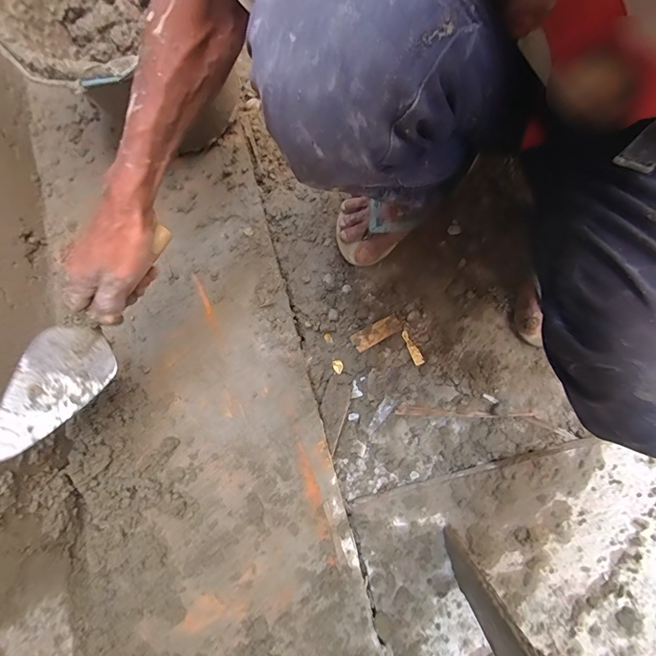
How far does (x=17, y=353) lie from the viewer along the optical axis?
484 mm

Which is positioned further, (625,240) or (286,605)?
(286,605)

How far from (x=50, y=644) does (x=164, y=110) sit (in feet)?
1.989

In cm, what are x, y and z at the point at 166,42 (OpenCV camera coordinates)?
(-14.4, -25.4, 33.5)

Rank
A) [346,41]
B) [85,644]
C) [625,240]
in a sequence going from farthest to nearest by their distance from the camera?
[85,644], [625,240], [346,41]

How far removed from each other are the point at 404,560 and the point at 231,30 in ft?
2.143

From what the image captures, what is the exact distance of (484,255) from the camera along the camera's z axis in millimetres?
619

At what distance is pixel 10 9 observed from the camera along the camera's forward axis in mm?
462

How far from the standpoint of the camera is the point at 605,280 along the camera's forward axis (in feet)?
0.792

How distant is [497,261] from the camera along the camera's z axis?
0.614 m

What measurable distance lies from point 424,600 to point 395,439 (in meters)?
0.209

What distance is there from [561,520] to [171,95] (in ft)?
2.230

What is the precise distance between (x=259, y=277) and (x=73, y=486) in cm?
37.6

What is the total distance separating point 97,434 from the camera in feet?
1.673

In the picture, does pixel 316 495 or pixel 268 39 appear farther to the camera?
pixel 316 495

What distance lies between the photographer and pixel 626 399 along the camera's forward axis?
8.48 inches

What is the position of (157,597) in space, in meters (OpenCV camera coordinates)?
(-0.223, 0.351, 0.492)

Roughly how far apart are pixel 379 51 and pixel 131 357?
1.731 feet

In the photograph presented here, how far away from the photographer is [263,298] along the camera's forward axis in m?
0.572

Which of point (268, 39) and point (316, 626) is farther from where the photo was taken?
point (316, 626)

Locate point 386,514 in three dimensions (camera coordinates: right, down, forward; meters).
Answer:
(0.082, 0.261, 0.527)

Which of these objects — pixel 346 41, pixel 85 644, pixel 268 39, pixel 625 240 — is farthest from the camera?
pixel 85 644

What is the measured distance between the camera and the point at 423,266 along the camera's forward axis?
2.065ft
